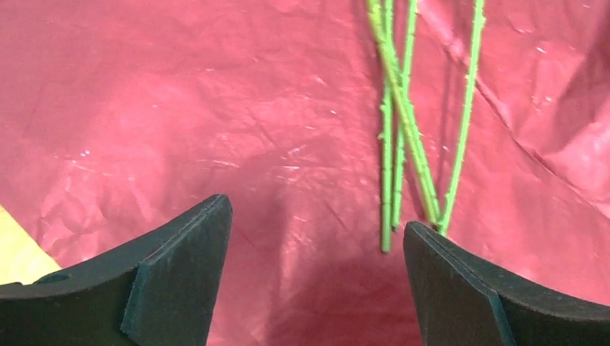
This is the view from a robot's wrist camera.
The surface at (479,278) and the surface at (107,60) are 213 millimetres apart.
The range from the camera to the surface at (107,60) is 215 millimetres.
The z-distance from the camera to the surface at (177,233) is 114 millimetres.
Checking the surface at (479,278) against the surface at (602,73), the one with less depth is the surface at (479,278).
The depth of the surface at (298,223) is 233 millimetres.
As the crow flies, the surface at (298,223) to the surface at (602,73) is 281 millimetres.
